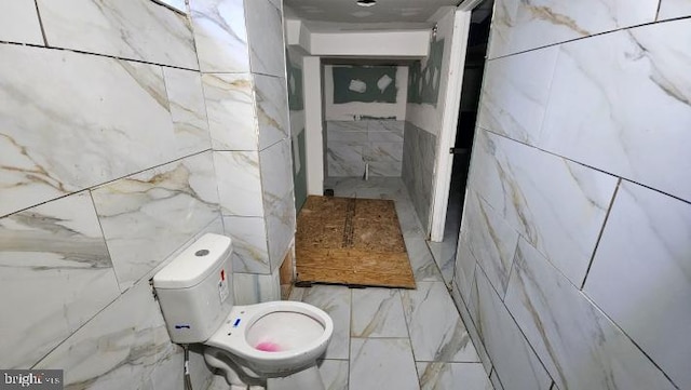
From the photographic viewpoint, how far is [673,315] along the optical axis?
648 millimetres

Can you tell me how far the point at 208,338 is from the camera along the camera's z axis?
4.02ft

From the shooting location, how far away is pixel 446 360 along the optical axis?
1590mm

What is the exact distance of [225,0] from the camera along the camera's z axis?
120cm

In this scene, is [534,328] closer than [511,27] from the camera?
Yes

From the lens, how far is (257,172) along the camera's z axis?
142 cm

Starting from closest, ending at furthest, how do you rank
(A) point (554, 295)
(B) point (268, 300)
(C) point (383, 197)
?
(A) point (554, 295) < (B) point (268, 300) < (C) point (383, 197)

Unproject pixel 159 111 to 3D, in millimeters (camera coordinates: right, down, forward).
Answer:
(-695, -310, 1055)

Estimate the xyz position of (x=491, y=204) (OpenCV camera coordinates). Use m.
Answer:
(0.77, 0.05, 1.49)

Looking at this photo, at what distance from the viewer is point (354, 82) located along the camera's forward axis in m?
4.48

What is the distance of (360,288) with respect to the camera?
2150 millimetres

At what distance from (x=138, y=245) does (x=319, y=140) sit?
282 centimetres

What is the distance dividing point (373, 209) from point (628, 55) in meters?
2.83

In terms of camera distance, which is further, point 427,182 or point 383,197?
point 383,197

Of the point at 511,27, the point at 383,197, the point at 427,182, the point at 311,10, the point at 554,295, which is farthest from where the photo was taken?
the point at 383,197

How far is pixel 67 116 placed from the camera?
73 centimetres

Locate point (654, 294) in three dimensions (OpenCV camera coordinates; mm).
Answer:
(748, 240, 684)

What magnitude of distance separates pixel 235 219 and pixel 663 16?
168 cm

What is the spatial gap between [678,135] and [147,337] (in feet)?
5.45

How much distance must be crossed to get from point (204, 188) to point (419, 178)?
2577 millimetres

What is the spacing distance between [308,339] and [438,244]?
1.78 metres

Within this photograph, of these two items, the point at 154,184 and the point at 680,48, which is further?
the point at 154,184

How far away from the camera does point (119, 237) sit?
0.89 m
